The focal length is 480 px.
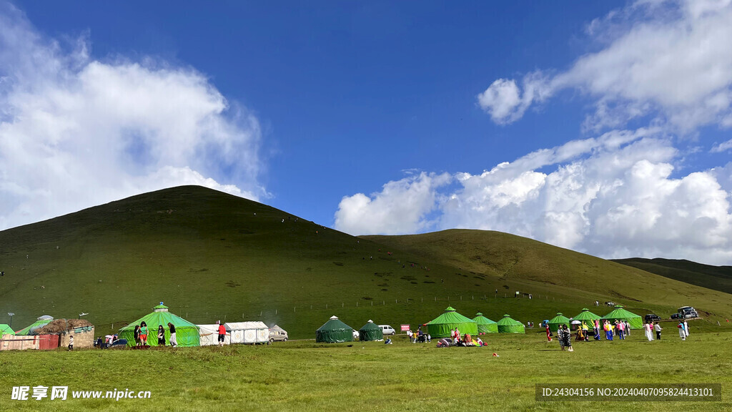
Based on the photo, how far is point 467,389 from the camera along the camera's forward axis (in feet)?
56.9

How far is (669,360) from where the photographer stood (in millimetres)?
23656

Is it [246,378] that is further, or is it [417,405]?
[246,378]

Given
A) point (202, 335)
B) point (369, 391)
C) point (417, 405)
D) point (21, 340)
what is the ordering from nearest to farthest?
1. point (417, 405)
2. point (369, 391)
3. point (21, 340)
4. point (202, 335)

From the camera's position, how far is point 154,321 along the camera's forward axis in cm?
4381

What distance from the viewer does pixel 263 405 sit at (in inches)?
634

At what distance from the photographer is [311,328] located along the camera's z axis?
7688cm

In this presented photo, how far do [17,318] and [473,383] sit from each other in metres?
83.0

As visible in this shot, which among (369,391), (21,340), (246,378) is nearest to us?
(369,391)

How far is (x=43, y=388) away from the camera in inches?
730

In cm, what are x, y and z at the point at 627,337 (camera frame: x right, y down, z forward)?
(2459, 1242, 4509)

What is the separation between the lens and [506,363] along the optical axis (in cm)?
2517

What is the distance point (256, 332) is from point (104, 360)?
129 ft

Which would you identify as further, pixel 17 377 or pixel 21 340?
pixel 21 340

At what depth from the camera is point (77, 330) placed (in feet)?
146

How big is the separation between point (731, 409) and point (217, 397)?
52.6 ft

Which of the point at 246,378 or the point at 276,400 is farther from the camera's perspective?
the point at 246,378

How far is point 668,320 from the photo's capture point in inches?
2803

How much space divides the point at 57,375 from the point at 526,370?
2036 cm

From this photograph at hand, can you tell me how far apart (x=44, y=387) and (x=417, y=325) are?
65692 millimetres

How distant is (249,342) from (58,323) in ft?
68.0

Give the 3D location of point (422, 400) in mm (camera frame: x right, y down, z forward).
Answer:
(1866, 6372, 15727)

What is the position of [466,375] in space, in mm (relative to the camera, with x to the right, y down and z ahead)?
(4475, 7533, 21344)
